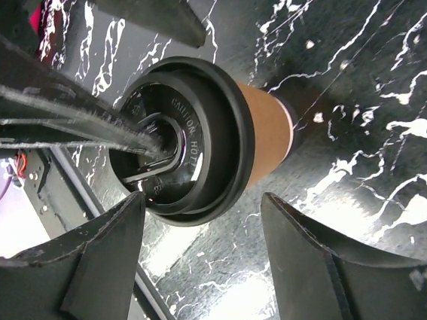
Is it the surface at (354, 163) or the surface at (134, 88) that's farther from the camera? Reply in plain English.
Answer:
Between the surface at (354, 163) and the surface at (134, 88), the object deeper in the scene is the surface at (354, 163).
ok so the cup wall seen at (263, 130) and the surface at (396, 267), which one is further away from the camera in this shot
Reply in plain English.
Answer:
Comparing the cup wall seen at (263, 130) with the surface at (396, 267), the object at greater depth is the cup wall seen at (263, 130).
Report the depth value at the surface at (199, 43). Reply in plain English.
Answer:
Measured from the camera, the surface at (199, 43) is 6.5 inches away.
